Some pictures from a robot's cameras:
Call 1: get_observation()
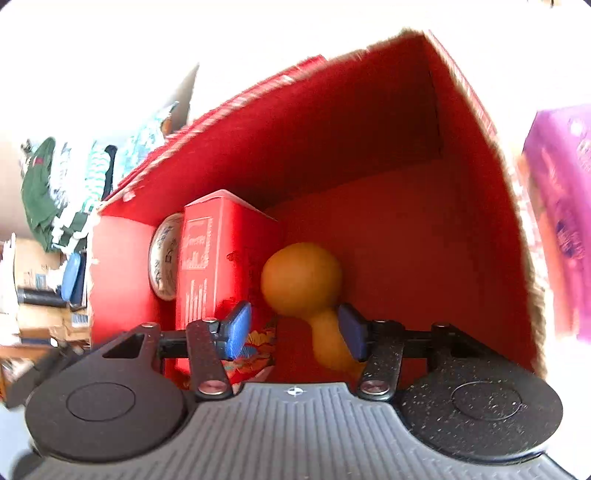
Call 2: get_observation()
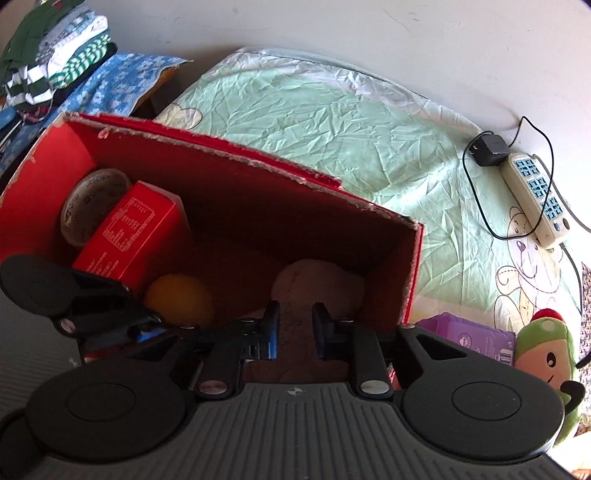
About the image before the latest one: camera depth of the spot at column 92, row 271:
22 cm.
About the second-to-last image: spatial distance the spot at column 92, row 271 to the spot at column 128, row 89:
50 cm.
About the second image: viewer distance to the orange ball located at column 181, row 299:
19 cm.
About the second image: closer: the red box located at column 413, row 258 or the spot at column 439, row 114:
The red box located at column 413, row 258.
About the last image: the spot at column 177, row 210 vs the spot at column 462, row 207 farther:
The spot at column 462, row 207.
